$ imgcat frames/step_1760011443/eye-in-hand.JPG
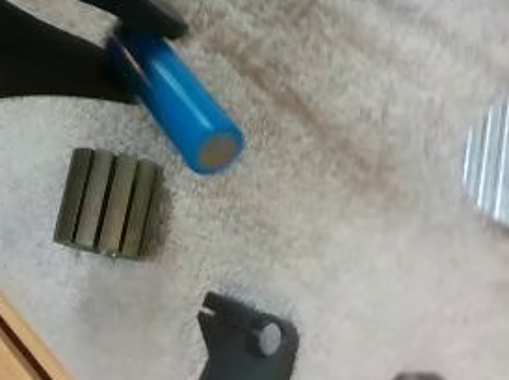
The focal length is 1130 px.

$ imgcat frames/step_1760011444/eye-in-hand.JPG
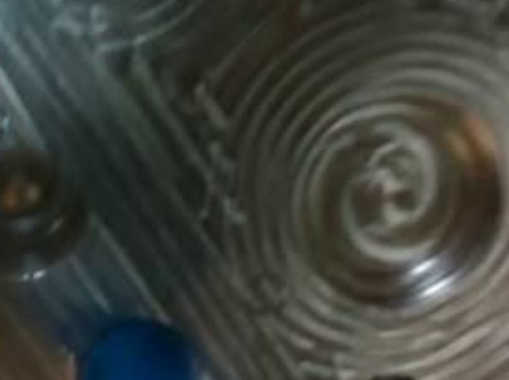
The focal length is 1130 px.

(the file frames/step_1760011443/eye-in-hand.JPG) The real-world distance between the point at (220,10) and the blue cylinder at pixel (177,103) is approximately 0.18 meters.
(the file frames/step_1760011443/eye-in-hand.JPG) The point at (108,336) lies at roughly 0.48 meters from the camera.
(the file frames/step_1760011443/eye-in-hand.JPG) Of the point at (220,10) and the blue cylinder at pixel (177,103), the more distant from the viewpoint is the point at (220,10).
